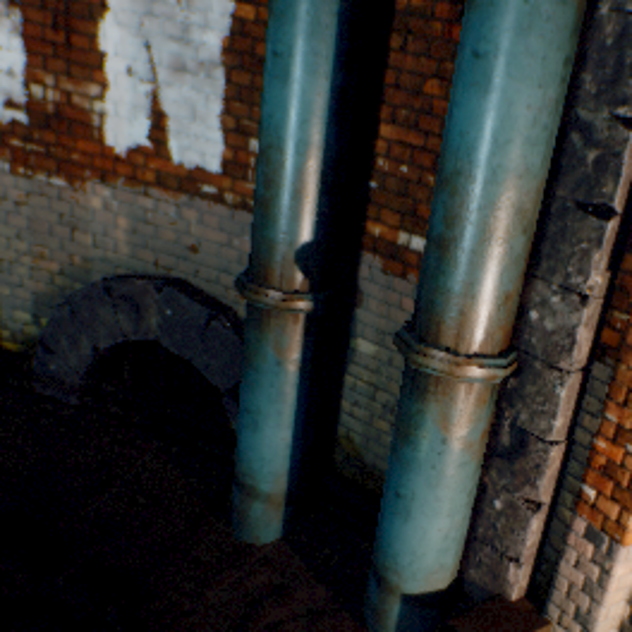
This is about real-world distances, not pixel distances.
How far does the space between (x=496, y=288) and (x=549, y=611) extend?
178cm

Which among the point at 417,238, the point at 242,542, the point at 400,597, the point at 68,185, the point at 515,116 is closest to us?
the point at 515,116

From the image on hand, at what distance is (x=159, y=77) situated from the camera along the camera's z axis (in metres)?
5.58

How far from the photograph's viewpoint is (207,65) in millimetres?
5377

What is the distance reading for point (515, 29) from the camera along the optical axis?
10.8 ft

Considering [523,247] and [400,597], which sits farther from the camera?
[400,597]

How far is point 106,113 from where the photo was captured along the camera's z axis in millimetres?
5847

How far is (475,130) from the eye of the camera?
11.3 feet

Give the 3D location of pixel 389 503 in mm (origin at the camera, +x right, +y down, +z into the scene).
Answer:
(411, 1043, 4128)

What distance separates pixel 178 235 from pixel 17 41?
5.24ft

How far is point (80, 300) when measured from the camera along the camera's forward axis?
6.10 m

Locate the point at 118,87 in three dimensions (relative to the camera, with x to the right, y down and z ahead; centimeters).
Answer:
(-121, -144, 575)

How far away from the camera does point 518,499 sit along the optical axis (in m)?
3.88

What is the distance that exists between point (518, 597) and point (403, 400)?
1.30m

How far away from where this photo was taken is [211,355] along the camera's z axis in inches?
219

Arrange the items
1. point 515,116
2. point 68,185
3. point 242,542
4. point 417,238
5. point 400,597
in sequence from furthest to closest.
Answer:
point 68,185
point 242,542
point 417,238
point 400,597
point 515,116

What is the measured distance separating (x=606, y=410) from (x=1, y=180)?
4741 millimetres

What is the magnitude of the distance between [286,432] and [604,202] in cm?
243

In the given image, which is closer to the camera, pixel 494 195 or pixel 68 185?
pixel 494 195

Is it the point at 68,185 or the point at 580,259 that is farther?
the point at 68,185

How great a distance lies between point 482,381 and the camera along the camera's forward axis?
369 centimetres

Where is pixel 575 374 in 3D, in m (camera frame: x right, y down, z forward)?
(1.28, 0.29, 3.61)

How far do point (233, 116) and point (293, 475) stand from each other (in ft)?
7.57
